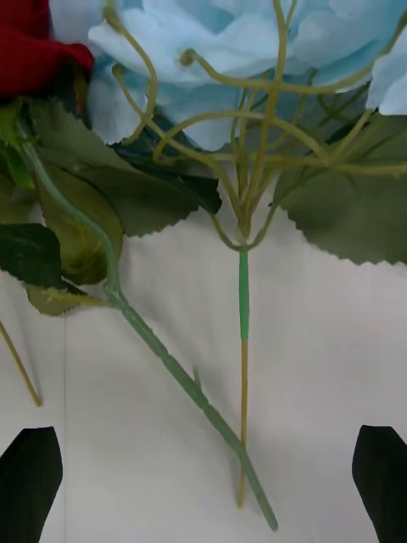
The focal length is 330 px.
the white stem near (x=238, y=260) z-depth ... not in this picture
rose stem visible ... yes
